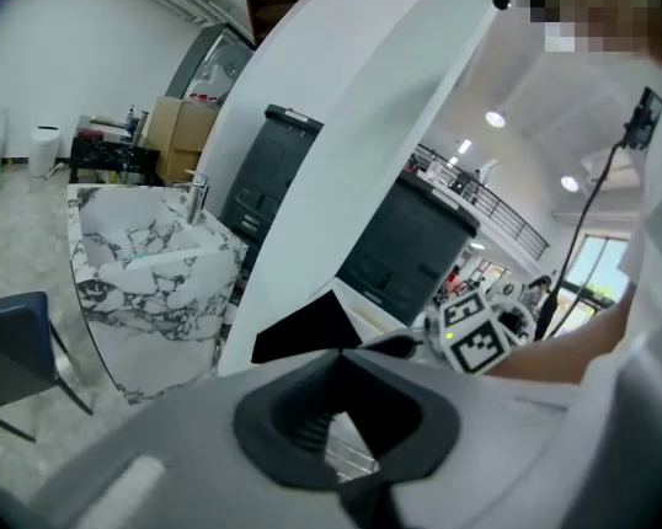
Along the camera's viewing axis, the bag located at (300,332) is 0.38 m out.
Looking at pixel (241,242) and pixel (469,123), the one further back is pixel (469,123).
In terms of distance to the camera, between pixel (464,192) and pixel (462,111) the larger belongs to pixel (464,192).
The estimated depth of pixel (372,149) from the camera is 0.41 m.
The distance from the camera to pixel (366,315) is 0.63 m.
The bag located at (300,332) and pixel (446,159) sit about 6.82 m from each other.
